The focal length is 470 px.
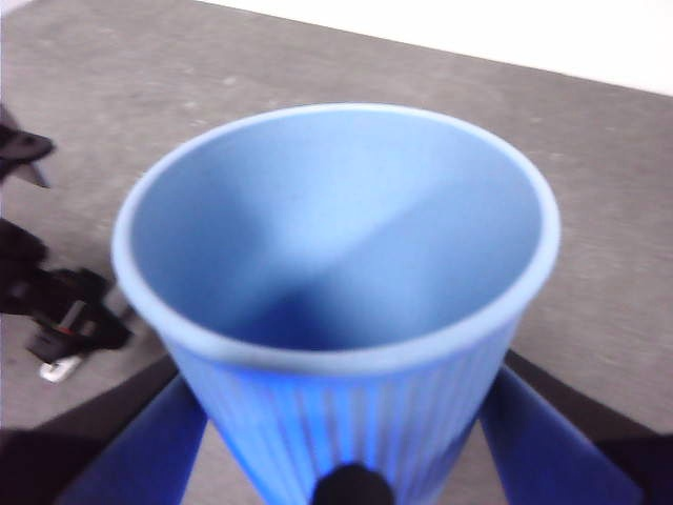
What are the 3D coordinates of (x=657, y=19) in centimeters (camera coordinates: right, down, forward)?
(37.3, -27.6, 56.3)

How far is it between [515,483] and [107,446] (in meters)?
0.081

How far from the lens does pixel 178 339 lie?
64 mm

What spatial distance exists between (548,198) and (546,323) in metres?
0.355

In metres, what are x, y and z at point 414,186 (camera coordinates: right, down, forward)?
(0.017, -0.016, 0.116)

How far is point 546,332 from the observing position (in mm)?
395

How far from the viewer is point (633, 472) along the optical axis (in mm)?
68

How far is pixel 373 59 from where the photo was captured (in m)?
0.691

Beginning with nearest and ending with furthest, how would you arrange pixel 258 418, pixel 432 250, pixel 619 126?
pixel 258 418 → pixel 432 250 → pixel 619 126

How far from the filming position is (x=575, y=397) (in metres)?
0.096

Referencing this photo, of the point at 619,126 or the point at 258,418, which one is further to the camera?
the point at 619,126

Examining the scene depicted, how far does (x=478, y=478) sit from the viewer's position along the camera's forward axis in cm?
32.2

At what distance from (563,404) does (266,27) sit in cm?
78.0

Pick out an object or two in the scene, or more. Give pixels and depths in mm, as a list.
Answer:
- cup [347, 305]: 141 mm

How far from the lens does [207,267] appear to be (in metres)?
0.109

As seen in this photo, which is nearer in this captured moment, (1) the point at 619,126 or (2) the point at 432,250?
(2) the point at 432,250

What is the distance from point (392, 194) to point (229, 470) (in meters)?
0.277

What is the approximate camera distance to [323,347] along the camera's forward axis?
0.484 ft
